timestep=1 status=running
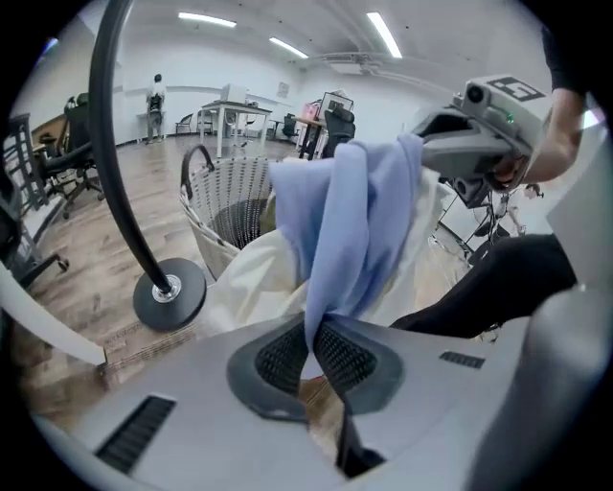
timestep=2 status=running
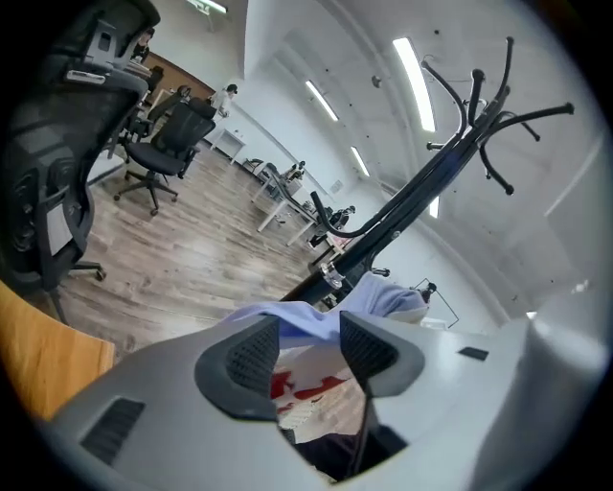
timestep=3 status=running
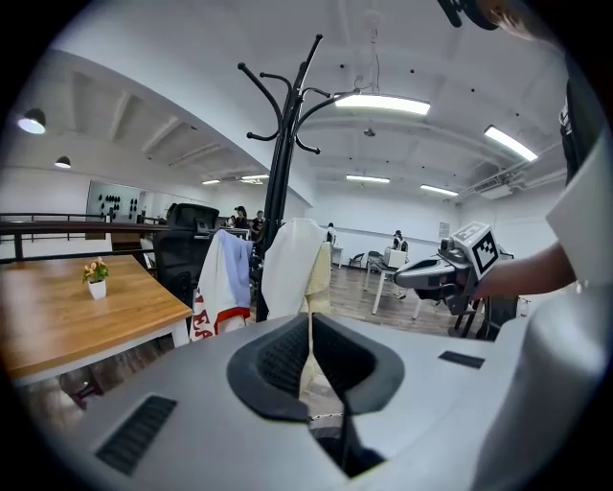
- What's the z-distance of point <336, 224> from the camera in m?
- 5.20 meters
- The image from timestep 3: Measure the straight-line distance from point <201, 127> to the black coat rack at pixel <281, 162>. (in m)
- 1.74 meters
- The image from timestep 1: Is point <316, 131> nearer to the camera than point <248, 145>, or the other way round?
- point <316, 131>
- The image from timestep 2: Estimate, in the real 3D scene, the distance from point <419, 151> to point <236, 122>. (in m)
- 4.84 meters
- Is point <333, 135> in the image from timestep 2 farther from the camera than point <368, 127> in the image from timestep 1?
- yes
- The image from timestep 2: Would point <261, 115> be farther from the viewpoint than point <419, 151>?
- yes
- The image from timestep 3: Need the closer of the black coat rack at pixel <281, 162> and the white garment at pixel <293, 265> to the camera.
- the white garment
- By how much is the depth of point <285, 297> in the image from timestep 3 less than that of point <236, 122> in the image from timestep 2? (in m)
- 2.88 meters
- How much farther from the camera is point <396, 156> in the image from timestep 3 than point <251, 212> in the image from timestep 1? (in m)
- 2.58 meters
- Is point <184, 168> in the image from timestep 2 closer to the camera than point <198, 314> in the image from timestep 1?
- no
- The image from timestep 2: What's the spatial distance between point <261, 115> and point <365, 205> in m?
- 4.61 meters
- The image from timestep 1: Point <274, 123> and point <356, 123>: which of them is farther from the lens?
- point <274, 123>
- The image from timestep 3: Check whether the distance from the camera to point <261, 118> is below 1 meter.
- no
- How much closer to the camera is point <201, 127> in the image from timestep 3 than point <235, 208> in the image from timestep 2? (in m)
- 1.07 meters
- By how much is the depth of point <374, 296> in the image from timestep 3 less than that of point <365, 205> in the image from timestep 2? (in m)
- 2.43 meters
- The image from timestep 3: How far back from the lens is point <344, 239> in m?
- 5.18 meters
